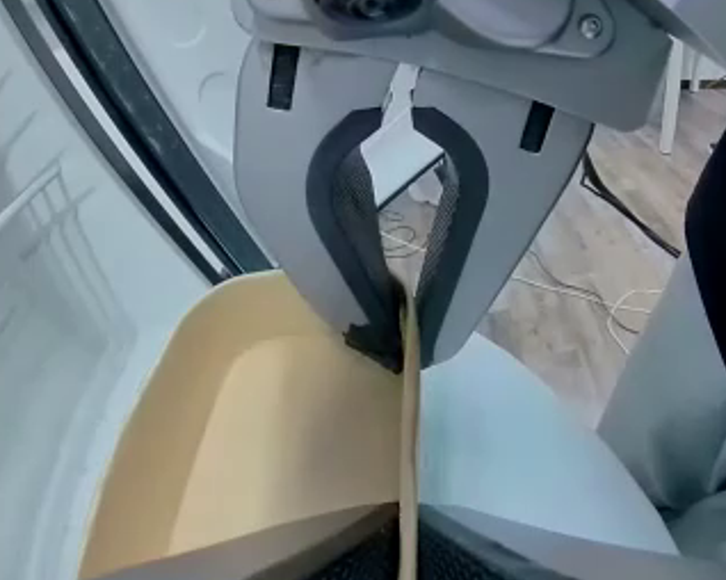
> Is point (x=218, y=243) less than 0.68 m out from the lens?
Yep.
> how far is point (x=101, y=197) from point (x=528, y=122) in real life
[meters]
~0.342 m.
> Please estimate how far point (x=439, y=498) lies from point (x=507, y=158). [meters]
~0.222 m.
